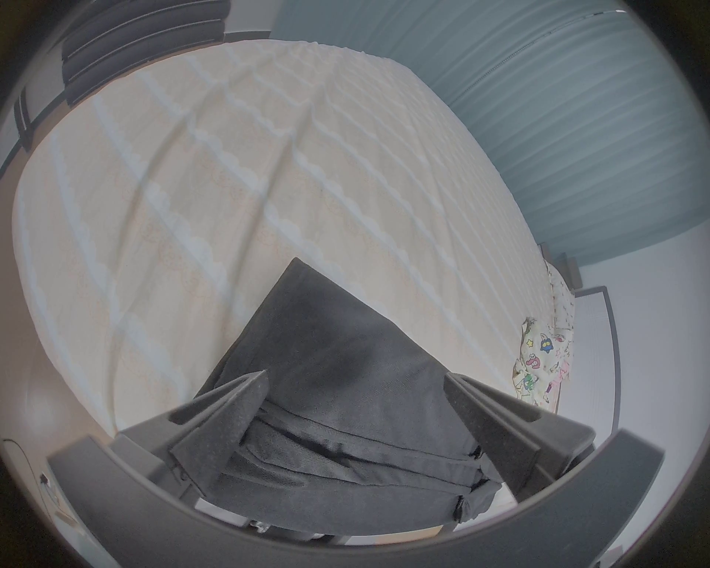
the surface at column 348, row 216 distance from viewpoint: 20 cm
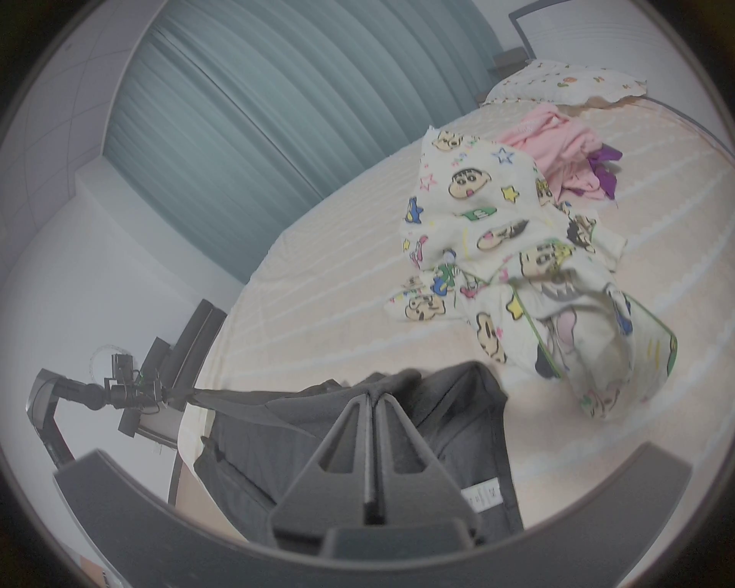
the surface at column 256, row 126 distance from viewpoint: 104 cm
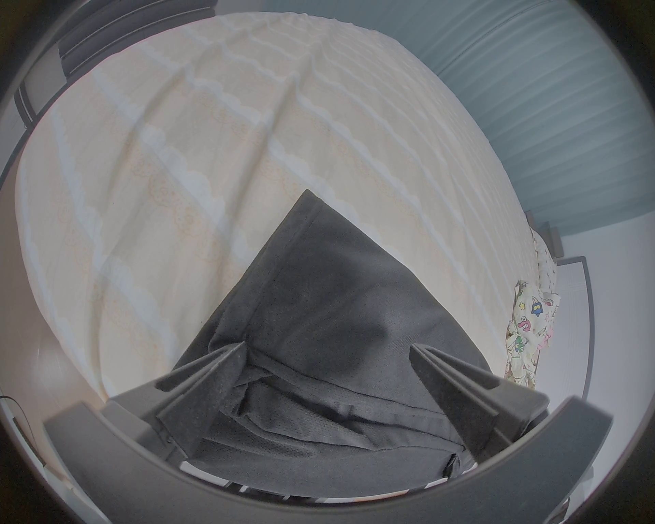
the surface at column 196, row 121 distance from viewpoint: 10 cm
